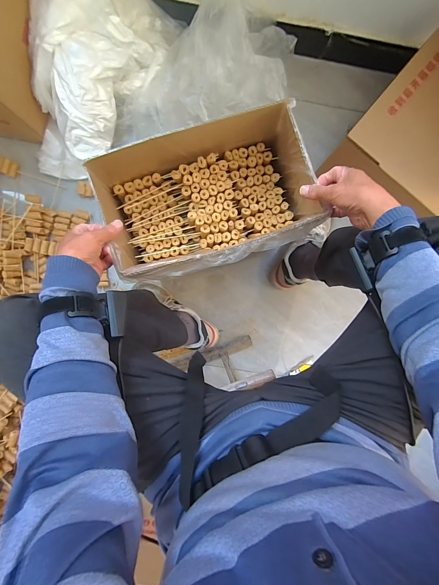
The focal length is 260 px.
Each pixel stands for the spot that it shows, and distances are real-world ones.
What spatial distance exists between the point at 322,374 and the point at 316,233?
1.304ft

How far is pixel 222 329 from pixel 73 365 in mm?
532

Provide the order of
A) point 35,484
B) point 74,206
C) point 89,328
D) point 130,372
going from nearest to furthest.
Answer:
point 35,484 < point 89,328 < point 130,372 < point 74,206

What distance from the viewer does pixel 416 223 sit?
1.099ft

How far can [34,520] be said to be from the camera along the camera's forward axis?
20.4 centimetres

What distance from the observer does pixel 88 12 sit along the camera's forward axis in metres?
0.597

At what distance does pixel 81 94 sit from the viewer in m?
0.630

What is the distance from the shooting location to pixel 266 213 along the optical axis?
1.874ft

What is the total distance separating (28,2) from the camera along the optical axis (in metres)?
0.580

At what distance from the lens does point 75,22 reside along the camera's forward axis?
0.592 m

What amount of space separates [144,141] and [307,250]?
43.0 cm

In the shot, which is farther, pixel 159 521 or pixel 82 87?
pixel 82 87

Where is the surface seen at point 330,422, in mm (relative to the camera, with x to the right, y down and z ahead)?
(143, 167, 340)

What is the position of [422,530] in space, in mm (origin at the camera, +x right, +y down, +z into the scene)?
(149, 175, 195)

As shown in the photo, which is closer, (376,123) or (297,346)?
(376,123)

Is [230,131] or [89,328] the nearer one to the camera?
[89,328]

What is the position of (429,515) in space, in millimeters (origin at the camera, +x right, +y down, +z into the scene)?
(159, 169, 201)

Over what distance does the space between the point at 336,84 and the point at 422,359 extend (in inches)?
32.58

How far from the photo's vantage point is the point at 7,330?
331 mm

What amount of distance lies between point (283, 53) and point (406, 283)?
28.47 inches

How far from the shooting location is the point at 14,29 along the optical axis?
569mm

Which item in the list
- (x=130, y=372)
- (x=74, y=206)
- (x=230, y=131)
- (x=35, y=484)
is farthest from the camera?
(x=74, y=206)

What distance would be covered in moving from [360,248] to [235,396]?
0.947 feet
